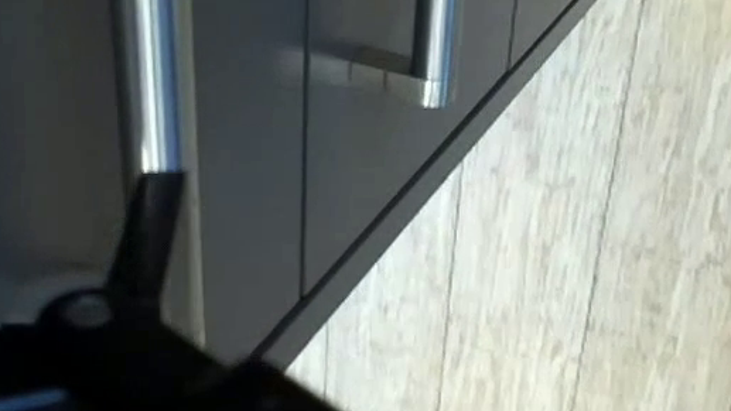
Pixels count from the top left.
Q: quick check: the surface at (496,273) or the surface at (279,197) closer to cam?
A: the surface at (279,197)
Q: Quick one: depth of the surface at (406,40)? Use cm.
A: 40.4cm
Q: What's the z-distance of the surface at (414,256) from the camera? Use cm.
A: 107.7cm
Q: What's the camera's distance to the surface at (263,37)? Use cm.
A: 30.0cm
